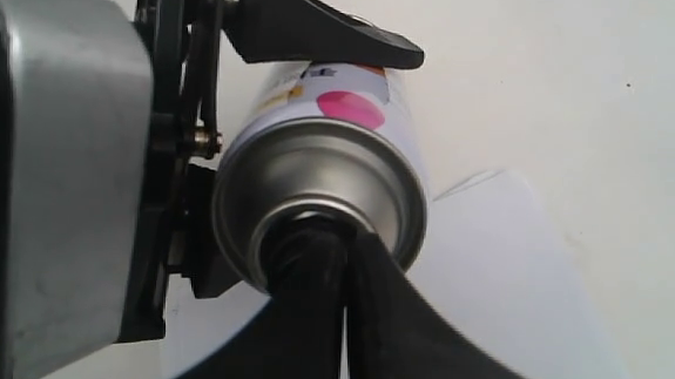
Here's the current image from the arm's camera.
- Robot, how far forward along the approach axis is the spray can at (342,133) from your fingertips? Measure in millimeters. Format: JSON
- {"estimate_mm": 31}
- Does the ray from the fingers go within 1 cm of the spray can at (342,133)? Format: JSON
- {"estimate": false}
